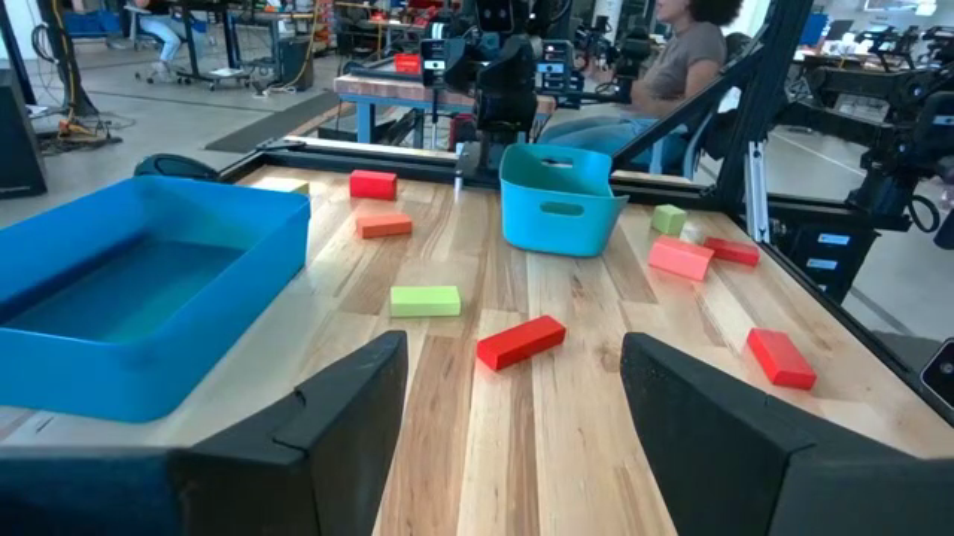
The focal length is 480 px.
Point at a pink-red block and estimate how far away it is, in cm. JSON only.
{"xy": [528, 340], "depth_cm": 38.5}
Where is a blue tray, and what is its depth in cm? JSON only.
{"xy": [146, 268], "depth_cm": 45.1}
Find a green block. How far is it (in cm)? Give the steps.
Location: (415, 300)
Edges: (391, 301), (459, 301)
Apparent size = 459 − 391 = 68 px
True size ≈ 6.0 cm
Depth = focal length × true size ÷ apparent size = 480 × 6.0 ÷ 68 = 42.4 cm
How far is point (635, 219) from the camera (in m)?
0.686
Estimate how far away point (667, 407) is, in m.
0.087
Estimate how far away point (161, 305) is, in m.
0.402
